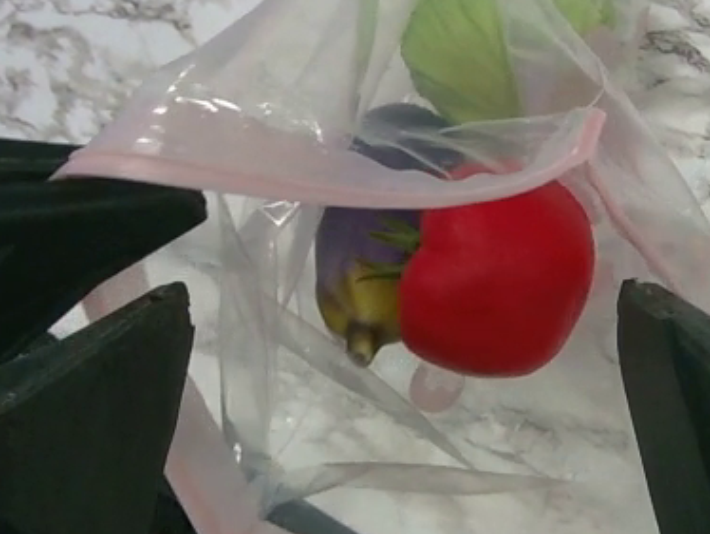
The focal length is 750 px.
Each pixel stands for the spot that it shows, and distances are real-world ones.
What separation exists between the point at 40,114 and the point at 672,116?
1.398 ft

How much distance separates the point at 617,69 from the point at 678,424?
0.979 ft

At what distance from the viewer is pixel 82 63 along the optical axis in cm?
53.0

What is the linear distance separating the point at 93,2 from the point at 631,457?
0.455 m

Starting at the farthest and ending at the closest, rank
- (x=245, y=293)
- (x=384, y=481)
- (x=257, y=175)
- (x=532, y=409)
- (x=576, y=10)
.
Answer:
1. (x=245, y=293)
2. (x=384, y=481)
3. (x=532, y=409)
4. (x=576, y=10)
5. (x=257, y=175)

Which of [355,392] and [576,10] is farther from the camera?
[355,392]

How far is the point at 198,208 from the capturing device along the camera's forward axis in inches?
6.47

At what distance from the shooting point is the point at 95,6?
0.527 m

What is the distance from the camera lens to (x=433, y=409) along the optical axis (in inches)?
16.01

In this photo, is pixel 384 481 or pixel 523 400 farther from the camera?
pixel 384 481

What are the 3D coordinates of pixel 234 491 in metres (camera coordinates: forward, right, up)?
(0.214, -0.032, -0.061)

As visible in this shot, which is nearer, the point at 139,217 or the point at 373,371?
the point at 139,217

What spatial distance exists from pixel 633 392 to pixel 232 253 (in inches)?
13.69

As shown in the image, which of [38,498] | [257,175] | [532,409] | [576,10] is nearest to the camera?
[38,498]

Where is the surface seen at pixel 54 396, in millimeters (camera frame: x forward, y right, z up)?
(99, -38, -16)

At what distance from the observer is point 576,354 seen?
14.74 inches

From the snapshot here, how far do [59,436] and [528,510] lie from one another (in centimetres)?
32.5

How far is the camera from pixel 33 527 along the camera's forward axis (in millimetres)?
95

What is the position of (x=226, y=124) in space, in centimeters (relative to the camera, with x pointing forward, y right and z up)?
(15.0, -2.5, 2.8)

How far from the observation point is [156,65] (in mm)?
501

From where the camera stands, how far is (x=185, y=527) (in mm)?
468

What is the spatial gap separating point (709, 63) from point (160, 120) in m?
0.305

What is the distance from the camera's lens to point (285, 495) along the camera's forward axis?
44.4 centimetres
